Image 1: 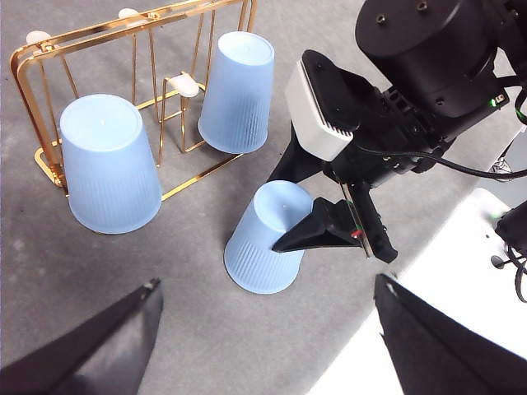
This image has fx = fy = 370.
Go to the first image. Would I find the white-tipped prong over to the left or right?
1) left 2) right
1
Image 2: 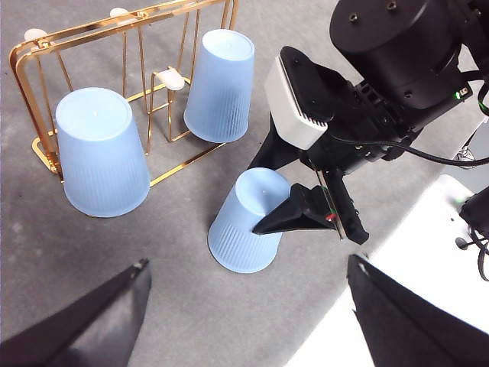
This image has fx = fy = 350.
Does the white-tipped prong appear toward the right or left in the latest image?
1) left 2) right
1
